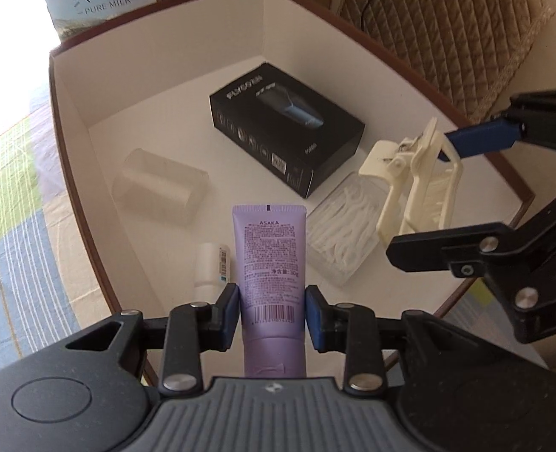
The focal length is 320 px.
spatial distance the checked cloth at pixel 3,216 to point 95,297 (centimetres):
16.2
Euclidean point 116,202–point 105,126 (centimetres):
10.5
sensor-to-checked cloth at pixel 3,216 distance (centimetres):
24.9
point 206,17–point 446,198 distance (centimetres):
29.3
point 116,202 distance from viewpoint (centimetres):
26.1
